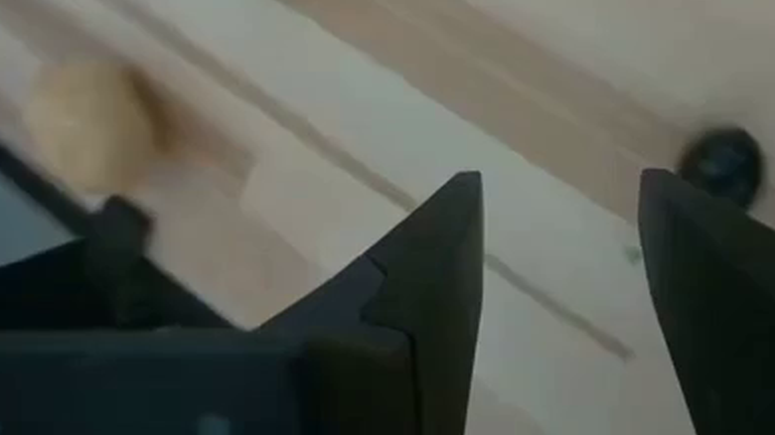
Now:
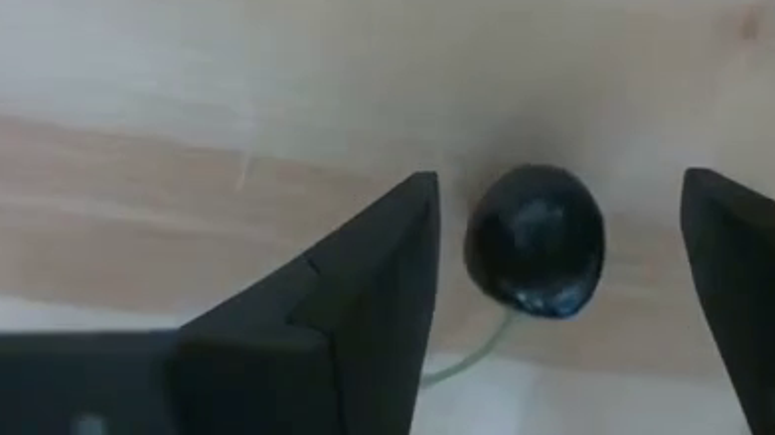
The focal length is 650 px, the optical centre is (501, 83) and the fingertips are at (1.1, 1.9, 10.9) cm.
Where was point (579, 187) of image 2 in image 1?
[757, 150]
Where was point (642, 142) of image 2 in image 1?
out of view
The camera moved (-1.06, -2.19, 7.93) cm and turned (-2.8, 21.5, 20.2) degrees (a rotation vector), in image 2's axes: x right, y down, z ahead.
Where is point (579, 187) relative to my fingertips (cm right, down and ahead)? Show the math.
Match in image 1: (757, 150)
Lens distortion: small
With the camera's turn undone = (757, 150) rotated by (2.8, -21.5, -20.2) degrees = (507, 70)
Parallax in y = 70 - 187 = -117 px
Pixels from centre = 70 - 83 = -13 px
Depth = (focal length * move down - pixels from centre * move ahead) / parallax = (650 * (-2.19) - (-13) * 7.93) / (-117) = (-1423.5 - (-103.09)) / (-117) = -1320.41 / (-117) = 11.3 cm
Right of the camera = (x - centre x) * depth / focal length = (579 - 501) * 11.3 / 650 = 1.4 cm
Down from the camera = (y - centre y) * depth / focal length = (187 - 83) * 11.3 / 650 = 1.8 cm
Offset = (right, down, depth) - fingertips = (1.4, 1.8, 11.3) - (1.1, 1.9, 10.9) = (0.3, -0.1, 0.4) cm
Between the fingers? yes
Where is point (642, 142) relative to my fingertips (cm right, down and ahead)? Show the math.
Match in image 1: out of view, so can't triangulate
Depth ~ 12.2 cm
Right of the camera = (x - centre x) * depth / focal length = (642 - 501) * 12.2 / 650 = 2.6 cm
Down from the camera = (y - centre y) * depth / focal length = (142 - 83) * 12.2 / 650 = 1.1 cm
Offset = (right, down, depth) - fingertips = (2.6, 1.1, 12.2) - (1.1, 1.9, 10.9) = (1.5, -0.8, 1.3) cm
Between the fingers? maybe
